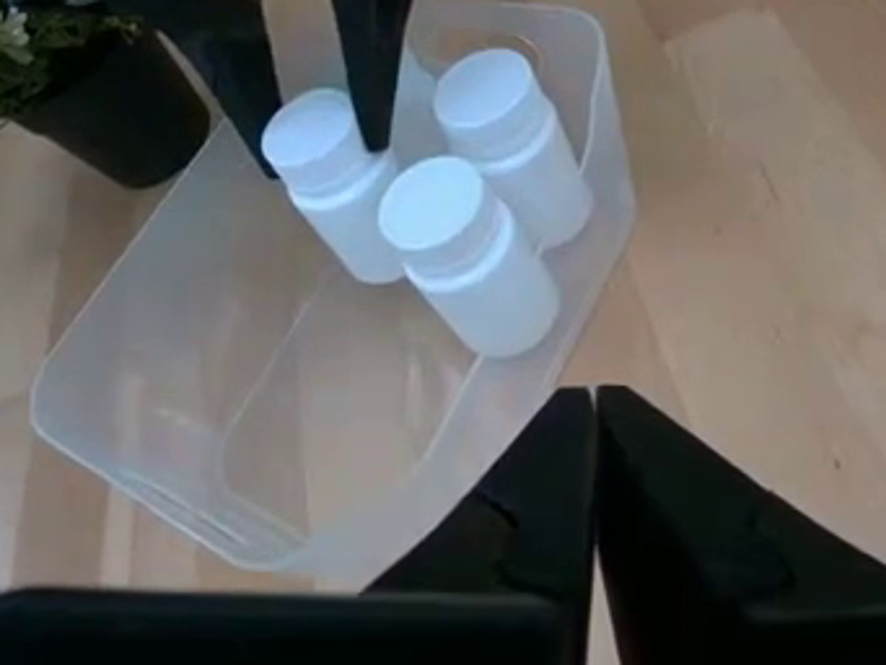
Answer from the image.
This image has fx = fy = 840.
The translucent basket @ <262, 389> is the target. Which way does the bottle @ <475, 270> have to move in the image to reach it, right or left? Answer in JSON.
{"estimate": "left"}

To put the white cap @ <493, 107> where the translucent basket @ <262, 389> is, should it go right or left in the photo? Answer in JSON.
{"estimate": "left"}

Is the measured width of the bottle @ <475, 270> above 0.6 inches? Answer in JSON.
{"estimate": true}

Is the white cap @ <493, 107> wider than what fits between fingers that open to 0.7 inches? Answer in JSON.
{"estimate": true}

